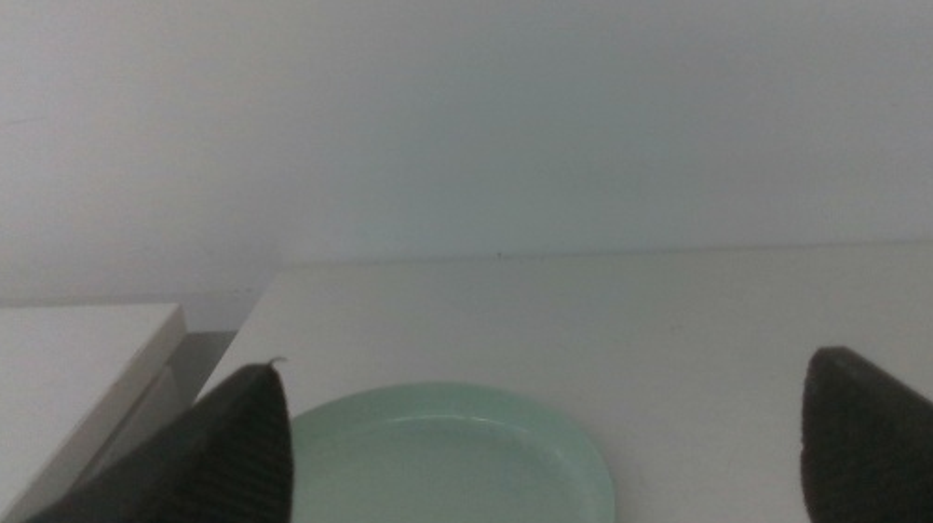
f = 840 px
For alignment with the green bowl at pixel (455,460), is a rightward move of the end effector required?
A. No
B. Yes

A. No

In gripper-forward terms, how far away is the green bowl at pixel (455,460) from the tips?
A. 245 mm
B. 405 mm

A. 245 mm

